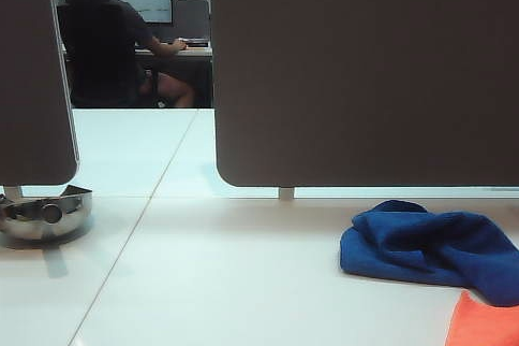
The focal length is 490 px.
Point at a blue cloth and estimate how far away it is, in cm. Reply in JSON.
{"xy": [436, 250], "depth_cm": 50.2}
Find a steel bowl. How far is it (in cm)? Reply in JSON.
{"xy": [39, 215], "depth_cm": 55.7}
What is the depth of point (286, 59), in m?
0.625
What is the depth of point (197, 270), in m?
0.520
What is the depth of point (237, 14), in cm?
60.2
